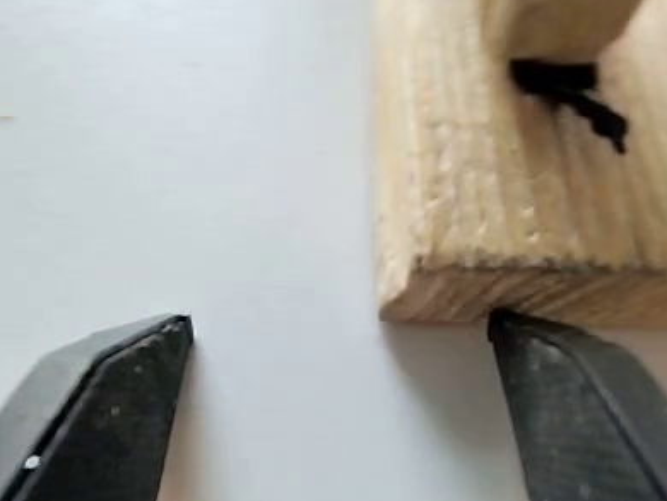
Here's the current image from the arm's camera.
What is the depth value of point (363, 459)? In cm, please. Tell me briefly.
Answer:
9.1cm, roughly.
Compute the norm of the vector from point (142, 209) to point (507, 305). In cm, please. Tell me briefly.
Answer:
The distance is about 7.5cm.
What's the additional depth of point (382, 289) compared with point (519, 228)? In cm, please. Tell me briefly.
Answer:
About 2.0cm.
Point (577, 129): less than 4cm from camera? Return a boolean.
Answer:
false
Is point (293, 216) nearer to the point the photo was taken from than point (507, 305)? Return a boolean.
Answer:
false
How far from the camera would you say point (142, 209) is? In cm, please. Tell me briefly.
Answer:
11.1cm, roughly.
